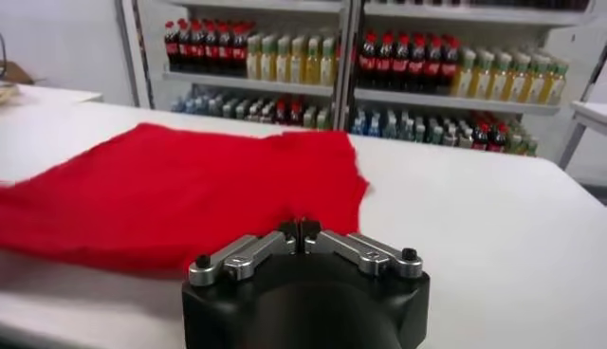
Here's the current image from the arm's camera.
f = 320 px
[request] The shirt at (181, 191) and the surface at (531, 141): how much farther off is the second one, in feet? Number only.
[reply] 3.1
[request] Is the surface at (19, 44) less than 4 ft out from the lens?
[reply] No.
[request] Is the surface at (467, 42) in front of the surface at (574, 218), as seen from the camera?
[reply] No.
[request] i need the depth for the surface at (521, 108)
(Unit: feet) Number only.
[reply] 4.4
